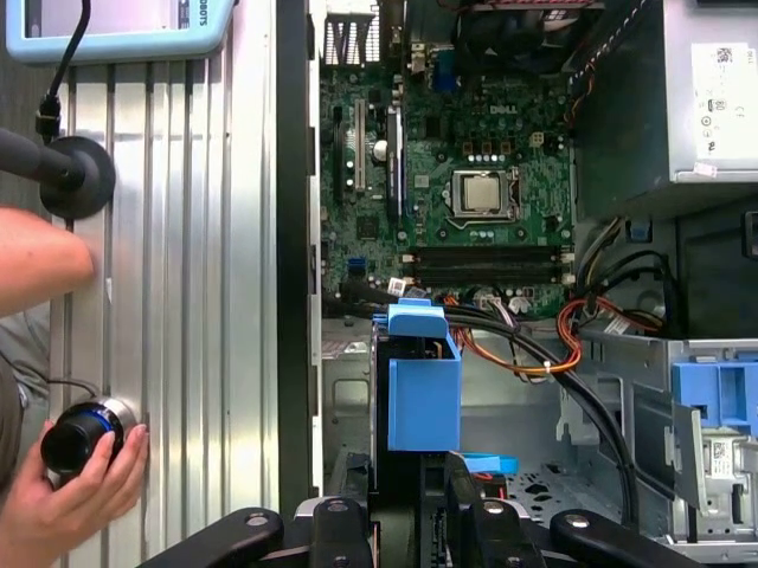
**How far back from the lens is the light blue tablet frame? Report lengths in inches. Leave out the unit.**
16.9

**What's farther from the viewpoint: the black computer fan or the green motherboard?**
green motherboard

